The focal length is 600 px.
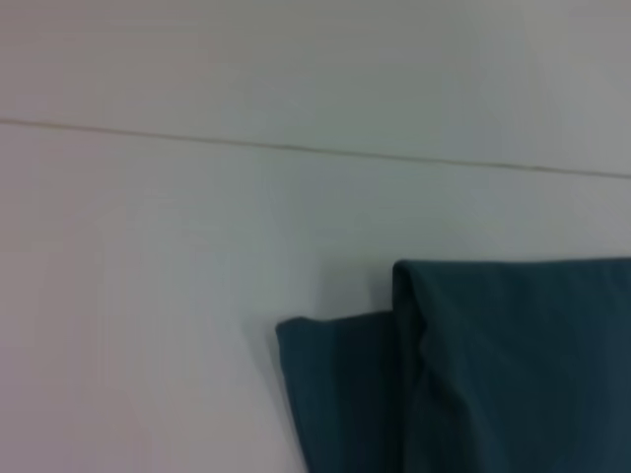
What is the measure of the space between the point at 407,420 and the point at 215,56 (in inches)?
9.20

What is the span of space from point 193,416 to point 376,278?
111 mm

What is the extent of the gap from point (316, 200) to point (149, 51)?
0.130 metres

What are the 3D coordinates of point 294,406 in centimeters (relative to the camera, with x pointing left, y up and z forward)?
(0.6, -6.5, 23.4)

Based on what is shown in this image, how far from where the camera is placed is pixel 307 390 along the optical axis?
0.781 ft

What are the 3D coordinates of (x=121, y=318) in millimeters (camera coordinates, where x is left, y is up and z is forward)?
(74, -31, 237)

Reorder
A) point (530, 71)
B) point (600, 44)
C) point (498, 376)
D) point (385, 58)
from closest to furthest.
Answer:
1. point (498, 376)
2. point (385, 58)
3. point (530, 71)
4. point (600, 44)

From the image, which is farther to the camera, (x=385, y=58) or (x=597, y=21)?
(x=597, y=21)

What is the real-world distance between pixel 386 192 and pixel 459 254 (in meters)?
0.052

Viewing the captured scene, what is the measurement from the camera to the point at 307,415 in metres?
0.232

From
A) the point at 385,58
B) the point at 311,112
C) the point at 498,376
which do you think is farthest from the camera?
the point at 385,58

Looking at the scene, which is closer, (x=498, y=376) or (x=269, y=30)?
(x=498, y=376)

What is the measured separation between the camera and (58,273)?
24.0 centimetres

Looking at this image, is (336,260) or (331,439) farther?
(336,260)

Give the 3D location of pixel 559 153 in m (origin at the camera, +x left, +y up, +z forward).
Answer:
(-0.170, 0.060, 0.413)

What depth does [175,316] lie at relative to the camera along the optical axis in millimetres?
245

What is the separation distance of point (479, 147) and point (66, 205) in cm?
25.2

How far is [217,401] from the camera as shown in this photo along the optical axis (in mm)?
229

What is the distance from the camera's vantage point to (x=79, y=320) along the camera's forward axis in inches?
9.10

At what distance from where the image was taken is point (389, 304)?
0.930ft

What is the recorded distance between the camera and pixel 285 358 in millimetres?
242

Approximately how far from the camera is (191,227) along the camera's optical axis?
0.901 ft

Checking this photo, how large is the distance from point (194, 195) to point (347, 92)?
140mm
